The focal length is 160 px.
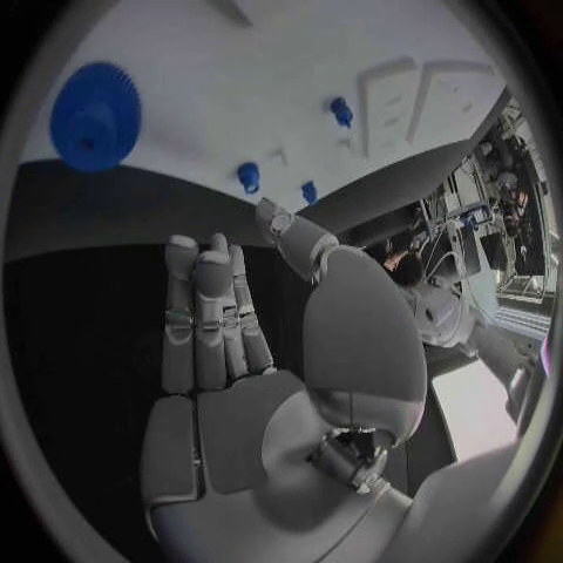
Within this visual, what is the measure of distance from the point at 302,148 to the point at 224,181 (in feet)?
0.28

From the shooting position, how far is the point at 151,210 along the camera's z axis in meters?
0.15

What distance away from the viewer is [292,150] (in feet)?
0.46

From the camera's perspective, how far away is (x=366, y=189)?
0.29 meters

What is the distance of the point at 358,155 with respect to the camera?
164mm

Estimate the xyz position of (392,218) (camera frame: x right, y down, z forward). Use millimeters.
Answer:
(982, -424, 1103)

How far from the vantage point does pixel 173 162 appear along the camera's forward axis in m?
0.10

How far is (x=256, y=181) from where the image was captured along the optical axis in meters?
0.14

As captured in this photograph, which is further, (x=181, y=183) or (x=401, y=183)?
(x=401, y=183)

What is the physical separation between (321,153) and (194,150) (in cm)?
13.2

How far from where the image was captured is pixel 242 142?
0.373ft

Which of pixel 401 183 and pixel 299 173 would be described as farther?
pixel 401 183

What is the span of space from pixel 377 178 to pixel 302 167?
190mm

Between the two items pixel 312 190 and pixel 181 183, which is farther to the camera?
pixel 312 190

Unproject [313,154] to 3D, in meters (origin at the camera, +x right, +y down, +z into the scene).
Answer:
(0.040, -0.113, 0.152)

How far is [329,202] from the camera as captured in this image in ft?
1.03

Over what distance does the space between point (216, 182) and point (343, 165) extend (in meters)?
0.16
